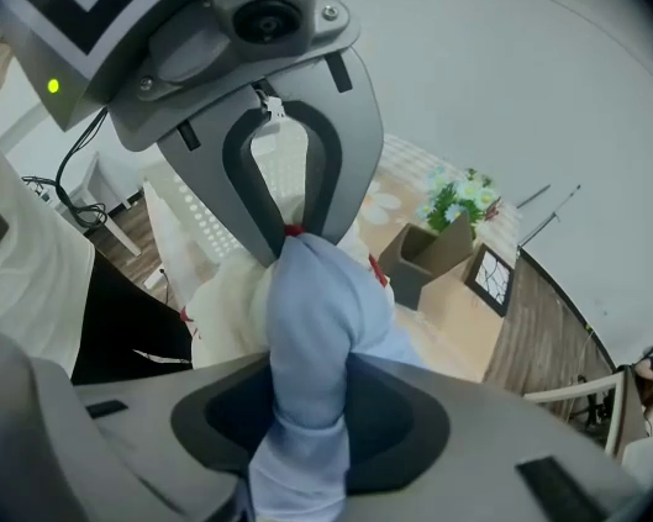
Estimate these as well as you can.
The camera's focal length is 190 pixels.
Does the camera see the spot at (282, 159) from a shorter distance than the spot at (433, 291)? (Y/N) Y
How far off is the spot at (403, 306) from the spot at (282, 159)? Around 29.0cm, point to point.
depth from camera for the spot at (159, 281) 99.1cm or so.
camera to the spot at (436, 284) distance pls Its depth is about 31.7cm.
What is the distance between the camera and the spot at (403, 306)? Somewhere near 28.8cm.
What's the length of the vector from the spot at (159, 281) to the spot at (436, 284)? It comes to 149.7cm.
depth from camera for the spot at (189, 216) The depth is 20.8cm.
